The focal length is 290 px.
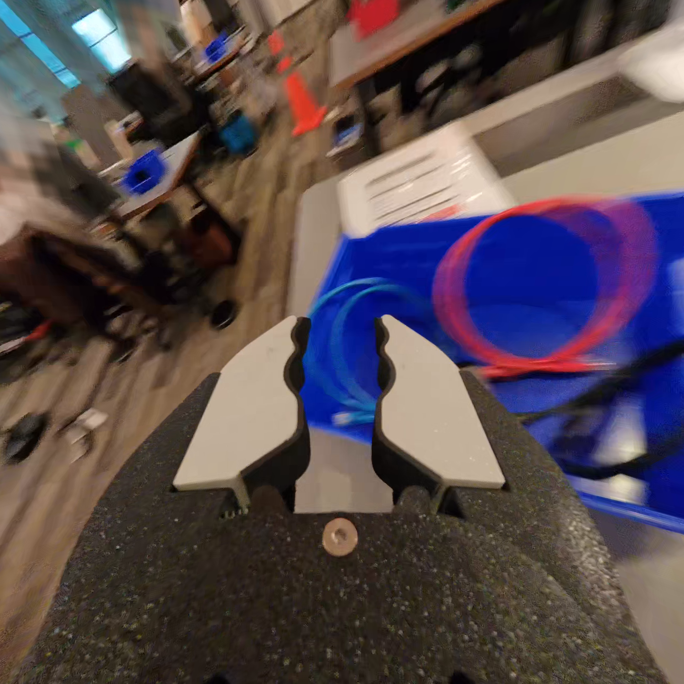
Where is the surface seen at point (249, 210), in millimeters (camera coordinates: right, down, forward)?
(-848, -1200, 2623)

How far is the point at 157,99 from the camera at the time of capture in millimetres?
2757

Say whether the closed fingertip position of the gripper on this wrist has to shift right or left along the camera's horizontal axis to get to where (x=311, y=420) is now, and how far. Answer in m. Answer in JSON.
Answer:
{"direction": "left", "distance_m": 0.030}

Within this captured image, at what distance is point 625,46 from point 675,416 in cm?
57.2

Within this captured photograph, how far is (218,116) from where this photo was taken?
11.615 feet

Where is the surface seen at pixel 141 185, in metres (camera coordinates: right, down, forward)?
(-1.261, -0.988, 1.806)

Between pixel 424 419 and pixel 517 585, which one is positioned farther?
pixel 424 419

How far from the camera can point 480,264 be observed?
288 mm

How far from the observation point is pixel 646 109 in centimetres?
35.8

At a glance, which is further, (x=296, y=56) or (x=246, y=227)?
(x=296, y=56)

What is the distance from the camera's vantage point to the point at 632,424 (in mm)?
224

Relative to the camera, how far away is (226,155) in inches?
139.38

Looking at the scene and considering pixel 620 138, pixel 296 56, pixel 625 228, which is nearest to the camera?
pixel 625 228

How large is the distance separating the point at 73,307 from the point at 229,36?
4942 mm

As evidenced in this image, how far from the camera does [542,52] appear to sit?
189.3 cm

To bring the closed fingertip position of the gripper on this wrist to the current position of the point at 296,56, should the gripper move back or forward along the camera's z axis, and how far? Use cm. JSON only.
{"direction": "forward", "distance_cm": 422.9}

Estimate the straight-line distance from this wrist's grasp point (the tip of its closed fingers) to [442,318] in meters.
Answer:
0.216

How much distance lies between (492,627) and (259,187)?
3237mm

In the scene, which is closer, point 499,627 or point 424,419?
point 499,627

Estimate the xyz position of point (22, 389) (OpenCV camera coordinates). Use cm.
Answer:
(-298.3, 44.4, 267.8)

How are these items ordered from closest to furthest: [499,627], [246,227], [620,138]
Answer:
[499,627]
[620,138]
[246,227]

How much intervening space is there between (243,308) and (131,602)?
2029mm

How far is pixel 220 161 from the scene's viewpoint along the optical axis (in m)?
3.548

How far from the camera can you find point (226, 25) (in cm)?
425.6

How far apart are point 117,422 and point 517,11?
2949mm

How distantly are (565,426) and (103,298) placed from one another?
2.248 metres

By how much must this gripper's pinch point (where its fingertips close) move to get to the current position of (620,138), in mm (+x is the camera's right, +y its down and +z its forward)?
(344, -241, 210)
